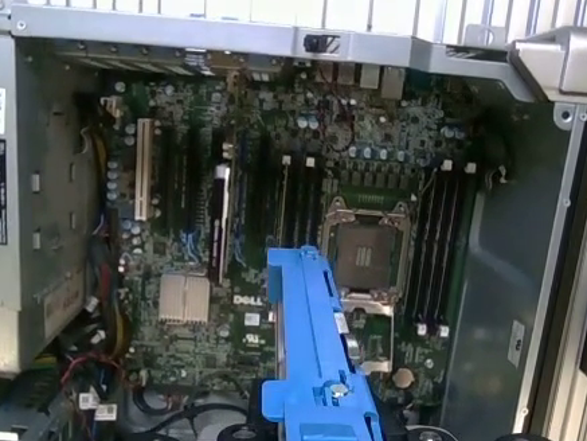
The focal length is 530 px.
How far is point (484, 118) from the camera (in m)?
0.458
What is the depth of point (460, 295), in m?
0.491
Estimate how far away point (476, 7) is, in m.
0.455
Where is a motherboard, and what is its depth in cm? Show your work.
Pixel: (329, 157)
Endpoints: (110, 215), (465, 241)
Size in the image = sqrt((465 - 110)**2 + (241 - 215)**2) = 356 px
Real size ~ 32.0 cm
Distance = focal length * real size / size in the image = 530 * 32.0 / 356 = 47.6 cm
